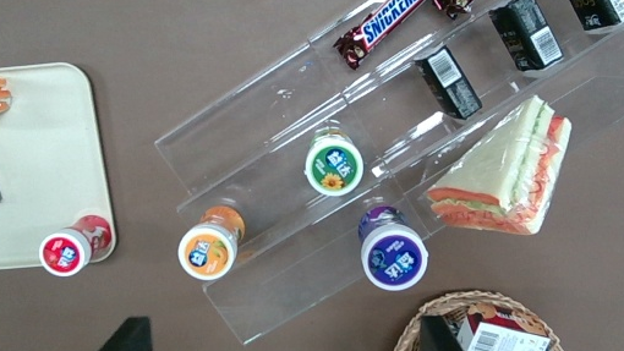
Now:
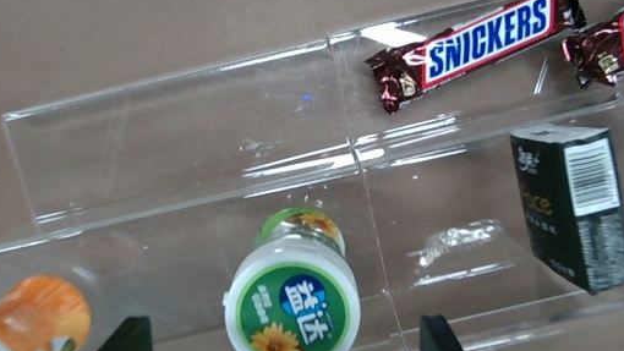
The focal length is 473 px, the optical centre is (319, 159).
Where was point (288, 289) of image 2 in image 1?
[328, 157]
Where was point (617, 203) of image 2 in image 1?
[460, 75]
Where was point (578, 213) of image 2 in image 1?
[444, 86]
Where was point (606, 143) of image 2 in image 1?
[445, 50]
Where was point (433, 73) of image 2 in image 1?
[369, 41]
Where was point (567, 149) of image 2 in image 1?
[429, 59]
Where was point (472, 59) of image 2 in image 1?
[387, 26]
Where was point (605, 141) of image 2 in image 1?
[444, 50]
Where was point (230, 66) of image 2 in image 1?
[263, 74]
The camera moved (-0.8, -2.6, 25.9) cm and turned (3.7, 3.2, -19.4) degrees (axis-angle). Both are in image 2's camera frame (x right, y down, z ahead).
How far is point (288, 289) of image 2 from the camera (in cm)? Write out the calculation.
Match in image 1: (328, 157)
Lens distortion: small
With the camera's turn undone = (328, 157) rotated by (-3.7, -3.2, 19.4) degrees = (297, 186)
Parallax in y = 186 - 289 = -103 px
Pixels from centre = 186 - 159 = 27 px
Depth = (focal length * move down - pixels from centre * move ahead) / parallax = (473 * (-2.6) - 27 * 25.9) / (-103) = (-1229.8 - 699.3) / (-103) = -1929.1 / (-103) = 18.7 cm
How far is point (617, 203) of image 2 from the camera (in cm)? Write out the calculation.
Match in image 1: (460, 75)
Lens distortion: small
With the camera's turn undone = (460, 75) rotated by (-3.7, -3.2, 19.4) degrees = (446, 153)
Parallax in x = 446 - 617 = -171 px
Pixels from centre = 446 - 319 = 127 px
Depth = (focal length * move right - pixels from centre * move ahead) / parallax = (473 * (-0.8) - 127 * 25.9) / (-171) = (-378.4 - 3289.3) / (-171) = -3667.7 / (-171) = 21.4 cm
